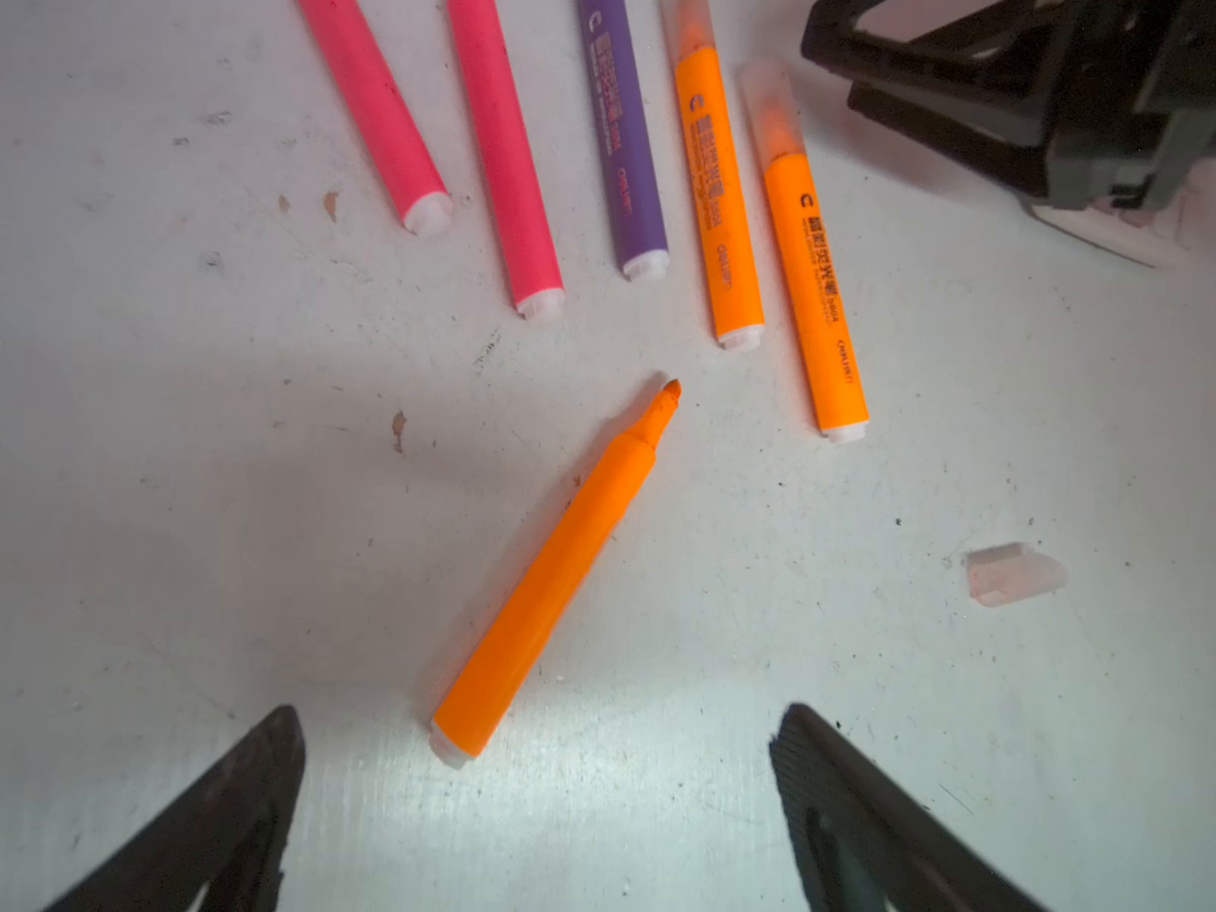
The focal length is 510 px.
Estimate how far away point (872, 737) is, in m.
0.19
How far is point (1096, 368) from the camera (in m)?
0.25
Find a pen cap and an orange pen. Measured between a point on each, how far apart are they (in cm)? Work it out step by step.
Pen cap: pixel (765, 77), depth ~ 20.1 cm
Orange pen: pixel (841, 410), depth ~ 17.8 cm
Difference across the image ~ 12.5 cm
Depth difference = 20.1 - 17.8 = 2.3 cm
Total distance = sqrt(difference across the image**2 + depth difference**2) = sqrt(12.5**2 + 2.3**2) = 12.7 cm
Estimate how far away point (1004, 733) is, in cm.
20.6
